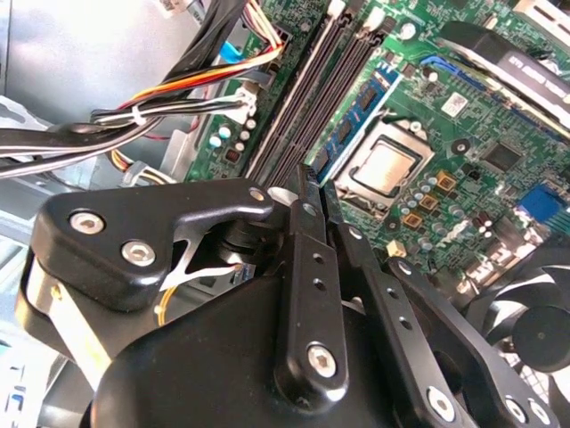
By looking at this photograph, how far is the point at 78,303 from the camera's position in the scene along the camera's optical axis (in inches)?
2.76

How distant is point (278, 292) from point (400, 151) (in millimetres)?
180

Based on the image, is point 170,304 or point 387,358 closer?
point 387,358

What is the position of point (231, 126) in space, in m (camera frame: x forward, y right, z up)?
(0.235, -0.035, 0.057)

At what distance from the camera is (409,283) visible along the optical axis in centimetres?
11.3

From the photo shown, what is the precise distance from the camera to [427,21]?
0.648ft

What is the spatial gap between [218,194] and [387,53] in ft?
0.514

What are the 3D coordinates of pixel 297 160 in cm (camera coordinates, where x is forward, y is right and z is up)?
(24.3, 1.0, 3.4)

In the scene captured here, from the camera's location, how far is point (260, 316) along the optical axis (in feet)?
0.255

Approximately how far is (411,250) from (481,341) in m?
0.189

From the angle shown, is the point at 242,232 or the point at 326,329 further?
the point at 242,232

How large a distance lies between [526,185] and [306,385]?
0.261 metres

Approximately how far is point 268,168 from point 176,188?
0.151 m

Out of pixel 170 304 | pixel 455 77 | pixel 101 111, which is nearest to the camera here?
pixel 101 111

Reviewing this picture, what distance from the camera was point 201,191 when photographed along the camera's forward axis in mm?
104

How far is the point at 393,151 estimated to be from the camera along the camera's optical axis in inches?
9.28

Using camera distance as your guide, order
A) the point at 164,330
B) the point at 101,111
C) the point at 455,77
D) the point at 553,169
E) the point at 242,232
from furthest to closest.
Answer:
the point at 553,169, the point at 455,77, the point at 101,111, the point at 242,232, the point at 164,330

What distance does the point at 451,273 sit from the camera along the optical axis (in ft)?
0.971

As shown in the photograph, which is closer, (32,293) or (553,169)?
(32,293)

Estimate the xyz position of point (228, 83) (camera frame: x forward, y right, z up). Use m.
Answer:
(0.212, -0.033, 0.077)

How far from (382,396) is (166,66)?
9.17 inches

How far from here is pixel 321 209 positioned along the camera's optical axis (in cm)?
14.0

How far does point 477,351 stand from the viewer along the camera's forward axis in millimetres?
93
